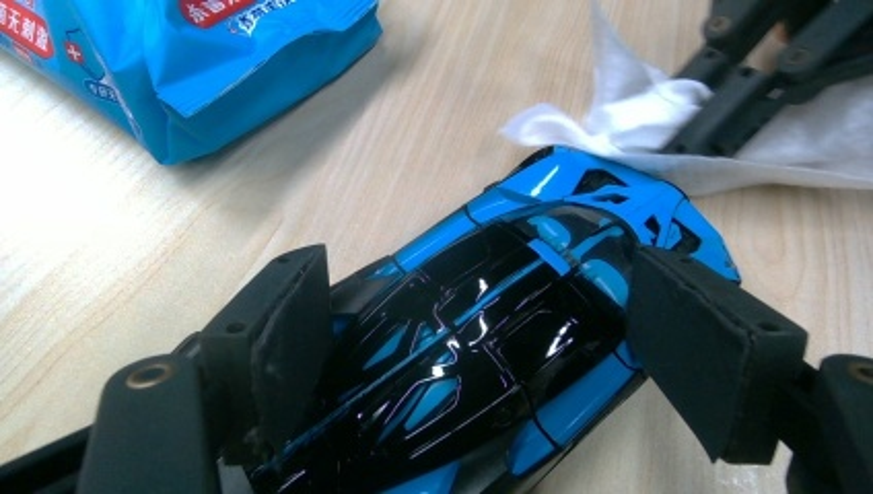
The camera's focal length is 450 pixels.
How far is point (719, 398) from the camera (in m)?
0.067
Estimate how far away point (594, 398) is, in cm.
9.9
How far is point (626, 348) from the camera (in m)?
0.099
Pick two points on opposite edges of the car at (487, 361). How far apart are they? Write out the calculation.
Physical size ≈ 6.1 cm
Edges: (388, 256), (569, 448)
Size in pixels = √((569 - 388)² + (448 - 256)²) = 264 px
